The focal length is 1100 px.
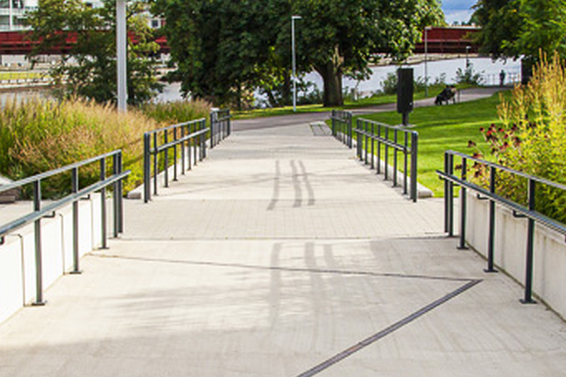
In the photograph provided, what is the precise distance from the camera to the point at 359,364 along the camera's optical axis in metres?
6.35

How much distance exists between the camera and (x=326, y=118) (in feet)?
163

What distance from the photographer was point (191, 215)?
14.2 metres

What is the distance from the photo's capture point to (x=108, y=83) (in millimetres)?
62527

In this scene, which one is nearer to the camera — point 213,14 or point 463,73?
point 213,14

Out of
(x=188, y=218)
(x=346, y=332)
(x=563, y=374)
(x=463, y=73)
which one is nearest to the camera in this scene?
(x=563, y=374)

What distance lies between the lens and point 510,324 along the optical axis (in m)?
7.41

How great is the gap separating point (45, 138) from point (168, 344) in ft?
33.3

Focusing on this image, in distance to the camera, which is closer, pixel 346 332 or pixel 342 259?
pixel 346 332

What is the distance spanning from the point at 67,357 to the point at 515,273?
4.23 m

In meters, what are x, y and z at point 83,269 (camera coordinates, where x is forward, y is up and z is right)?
(9.84, -0.73, -1.79)

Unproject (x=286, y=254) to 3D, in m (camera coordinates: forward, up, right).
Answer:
(10.69, -0.65, 0.03)

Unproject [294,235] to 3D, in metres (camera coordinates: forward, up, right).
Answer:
(12.34, -0.52, 0.13)

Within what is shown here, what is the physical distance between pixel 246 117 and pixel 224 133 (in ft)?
65.4

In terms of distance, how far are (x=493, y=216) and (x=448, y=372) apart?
367 centimetres

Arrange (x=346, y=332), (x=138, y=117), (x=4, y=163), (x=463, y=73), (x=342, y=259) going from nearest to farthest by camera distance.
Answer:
(x=346, y=332)
(x=342, y=259)
(x=4, y=163)
(x=138, y=117)
(x=463, y=73)

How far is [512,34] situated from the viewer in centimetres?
5311

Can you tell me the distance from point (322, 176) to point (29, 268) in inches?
503

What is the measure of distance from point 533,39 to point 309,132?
885 cm

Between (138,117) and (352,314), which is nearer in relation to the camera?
(352,314)

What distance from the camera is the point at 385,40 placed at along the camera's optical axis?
53818mm

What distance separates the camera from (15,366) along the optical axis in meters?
6.25

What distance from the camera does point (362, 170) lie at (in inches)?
878
